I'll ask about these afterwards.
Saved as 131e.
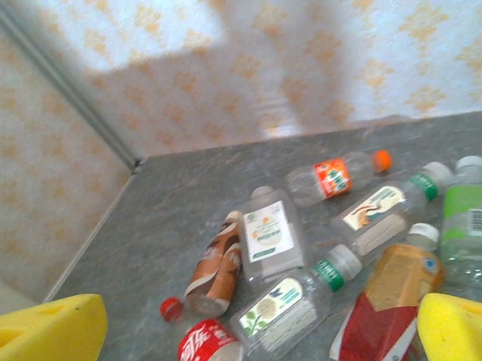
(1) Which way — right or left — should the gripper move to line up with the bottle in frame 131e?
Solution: right
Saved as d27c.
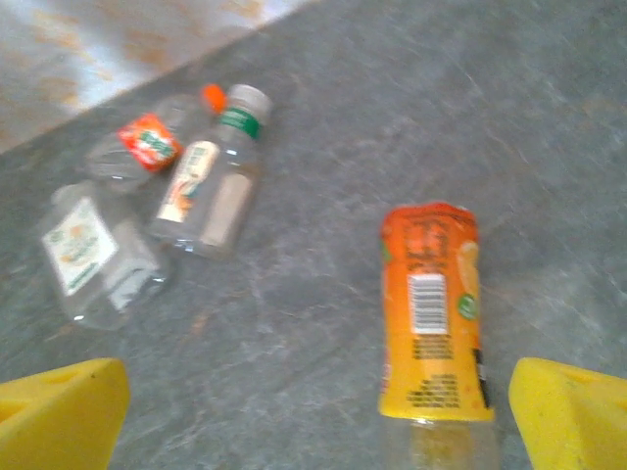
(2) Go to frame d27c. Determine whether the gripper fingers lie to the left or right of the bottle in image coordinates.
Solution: right
